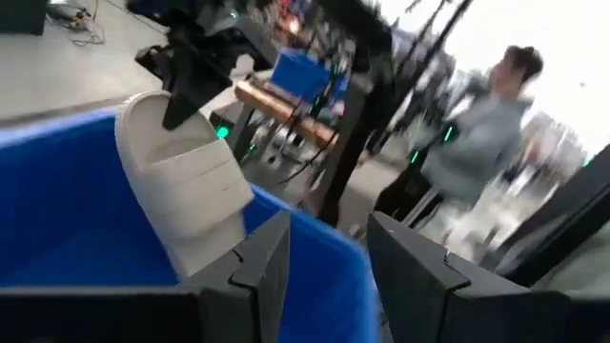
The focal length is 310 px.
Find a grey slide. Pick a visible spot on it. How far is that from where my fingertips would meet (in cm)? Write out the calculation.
Where the fingertips would meet: pixel (335, 228), depth: about 11.0 cm
Grey slide: pixel (189, 185), depth: about 27.5 cm
Forward = object depth - fingertip depth = 27.5 - 11.0 = 16.5 cm
Right of the fingertips: about -11.5 cm
Down from the fingertips: about -0.9 cm
Distance = sqrt(forward^2 + right^2 + down^2) = sqrt(16.5^2 + (-11.5)^2 + (-0.9)^2) = 20.1 cm
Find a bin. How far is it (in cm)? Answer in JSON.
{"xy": [79, 241], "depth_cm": 45.9}
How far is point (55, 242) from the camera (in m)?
0.424
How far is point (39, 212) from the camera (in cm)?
37.2
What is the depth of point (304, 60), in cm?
186.6
